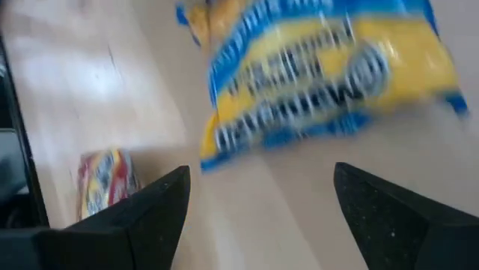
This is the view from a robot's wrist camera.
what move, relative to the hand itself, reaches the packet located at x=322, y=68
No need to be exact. right by 3 cm, up by 5 cm, forward by 2 cm
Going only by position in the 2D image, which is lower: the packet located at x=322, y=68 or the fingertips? the fingertips
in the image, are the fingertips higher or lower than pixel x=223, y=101 lower
